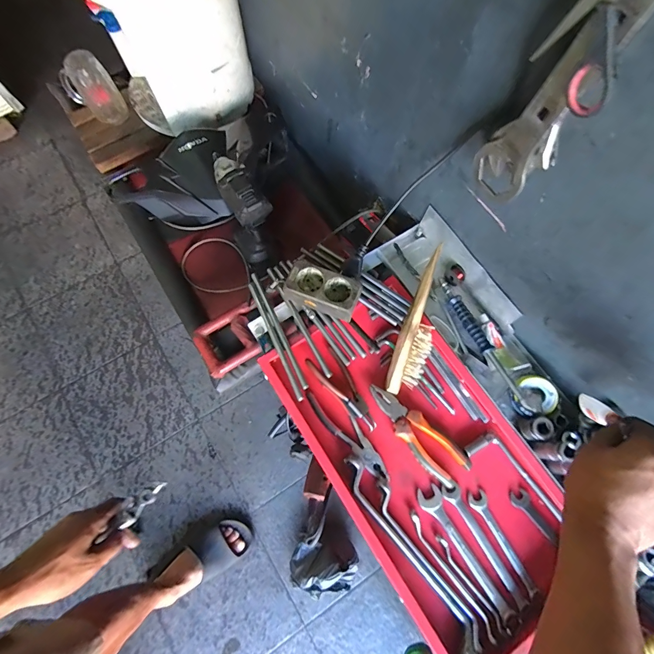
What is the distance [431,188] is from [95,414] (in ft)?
3.55

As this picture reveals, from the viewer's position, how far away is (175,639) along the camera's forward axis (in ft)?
2.84

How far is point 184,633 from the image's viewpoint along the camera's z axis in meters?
0.87

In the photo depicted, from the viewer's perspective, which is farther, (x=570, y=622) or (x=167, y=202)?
(x=167, y=202)

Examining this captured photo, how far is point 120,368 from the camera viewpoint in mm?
1069

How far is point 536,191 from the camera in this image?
0.38 metres

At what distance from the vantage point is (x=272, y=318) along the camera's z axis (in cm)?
54.7

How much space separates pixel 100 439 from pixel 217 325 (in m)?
0.64

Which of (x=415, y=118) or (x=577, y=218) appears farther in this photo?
(x=415, y=118)

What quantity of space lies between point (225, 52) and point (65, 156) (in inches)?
40.45

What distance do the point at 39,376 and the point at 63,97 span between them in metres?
0.77

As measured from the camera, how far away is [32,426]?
101.0 cm

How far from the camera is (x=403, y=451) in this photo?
52.4cm

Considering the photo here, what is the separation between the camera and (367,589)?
2.999ft

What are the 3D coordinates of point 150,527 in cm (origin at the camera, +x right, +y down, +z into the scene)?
(-47.4, 53.7, 93.9)

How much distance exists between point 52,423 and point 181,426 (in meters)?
0.37

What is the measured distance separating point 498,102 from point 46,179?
5.132 ft

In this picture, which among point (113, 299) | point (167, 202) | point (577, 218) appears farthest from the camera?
point (113, 299)

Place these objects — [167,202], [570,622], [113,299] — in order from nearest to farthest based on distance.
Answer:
[570,622], [167,202], [113,299]

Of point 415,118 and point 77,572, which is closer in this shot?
point 77,572

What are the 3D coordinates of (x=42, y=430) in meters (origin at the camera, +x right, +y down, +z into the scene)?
(-0.815, 0.298, 1.005)

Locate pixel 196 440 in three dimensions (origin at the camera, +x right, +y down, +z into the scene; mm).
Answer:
(-380, 330, 1019)

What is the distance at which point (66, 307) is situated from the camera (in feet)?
3.73
